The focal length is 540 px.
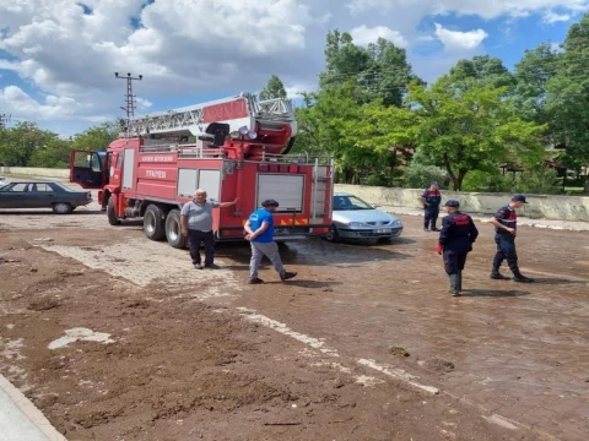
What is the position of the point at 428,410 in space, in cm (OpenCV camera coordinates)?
(103, 147, 411)

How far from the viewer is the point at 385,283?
352 inches

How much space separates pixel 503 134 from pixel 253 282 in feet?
58.1

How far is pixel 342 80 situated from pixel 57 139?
155 ft

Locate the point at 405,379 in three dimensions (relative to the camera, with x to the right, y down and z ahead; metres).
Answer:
(0.99, 1.42, 4.78)

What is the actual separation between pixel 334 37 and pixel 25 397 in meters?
49.7

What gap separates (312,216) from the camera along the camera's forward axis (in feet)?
36.5

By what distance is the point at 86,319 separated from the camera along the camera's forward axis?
6.61m

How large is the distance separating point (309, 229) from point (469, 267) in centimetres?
327

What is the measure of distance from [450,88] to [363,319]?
20.7 meters

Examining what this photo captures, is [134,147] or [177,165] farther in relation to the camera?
[134,147]

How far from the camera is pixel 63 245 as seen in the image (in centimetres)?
1245

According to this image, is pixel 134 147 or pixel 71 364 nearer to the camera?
pixel 71 364

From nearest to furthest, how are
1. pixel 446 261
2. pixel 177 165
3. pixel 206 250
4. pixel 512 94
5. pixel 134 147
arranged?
pixel 446 261
pixel 206 250
pixel 177 165
pixel 134 147
pixel 512 94

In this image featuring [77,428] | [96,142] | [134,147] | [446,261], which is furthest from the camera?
[96,142]

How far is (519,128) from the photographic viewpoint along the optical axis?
22975 millimetres

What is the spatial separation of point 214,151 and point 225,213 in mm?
1336

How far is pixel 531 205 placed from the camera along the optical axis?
21602 millimetres

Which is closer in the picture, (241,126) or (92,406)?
(92,406)

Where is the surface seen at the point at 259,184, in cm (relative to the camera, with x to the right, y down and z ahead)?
(-68, -70, 1044)

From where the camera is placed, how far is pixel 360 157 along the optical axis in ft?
103

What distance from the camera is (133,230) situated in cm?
1537

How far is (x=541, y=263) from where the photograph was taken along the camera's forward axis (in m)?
11.2
